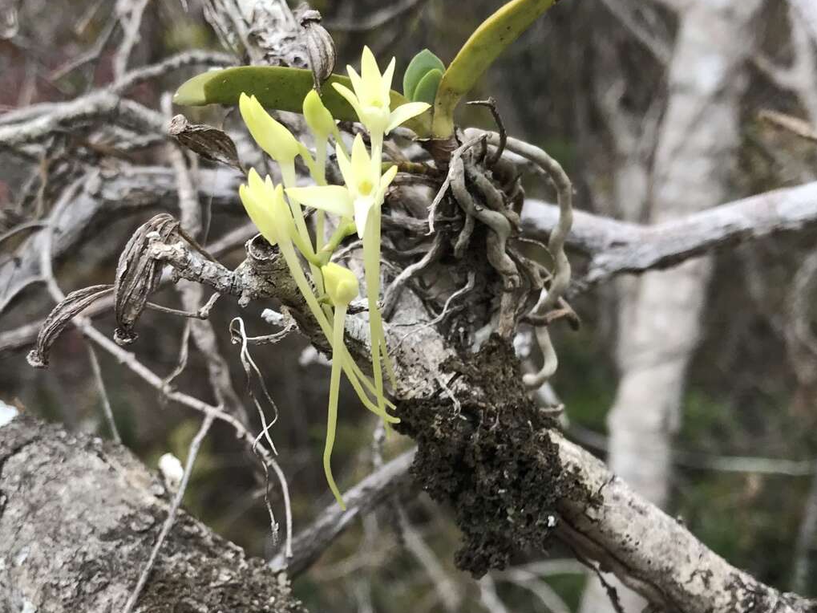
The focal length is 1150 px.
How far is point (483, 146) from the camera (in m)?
0.249
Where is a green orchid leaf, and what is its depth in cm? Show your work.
Position in the image: (266, 89)
Opposite edges: (184, 83), (421, 119)
Size in the image = √((421 − 184)² + (119 − 83)²) = 240 px
Real size ≈ 5.1 cm
Depth = focal length × real size ÷ size in the image = 1150 × 5.1 ÷ 240 = 24.4 cm
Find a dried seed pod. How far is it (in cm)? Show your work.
Position in the image: (140, 274)
Opposite edges: (117, 344), (159, 214)
Size in the image = √((159 − 117)² + (344 − 214)²) = 137 px
Real size ≈ 2.7 cm
Depth = focal length × real size ÷ size in the image = 1150 × 2.7 ÷ 137 = 22.7 cm
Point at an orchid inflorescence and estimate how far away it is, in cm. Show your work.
Position in the image: (344, 216)
Opposite edges: (344, 501), (347, 68)
Size in the image = √((347 − 344)² + (501 − 68)²) = 433 px
Real size ≈ 7.8 cm
Depth = focal length × real size ÷ size in the image = 1150 × 7.8 ÷ 433 = 20.7 cm
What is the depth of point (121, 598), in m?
0.270
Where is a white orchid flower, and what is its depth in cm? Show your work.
Position in the image: (377, 99)
Opposite edges: (352, 66), (394, 127)
Size in the image = √((394 − 352)² + (127 − 66)²) = 74 px
Real size ≈ 1.3 cm
Depth = focal length × real size ÷ size in the image = 1150 × 1.3 ÷ 74 = 20.2 cm
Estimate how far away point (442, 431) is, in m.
0.260
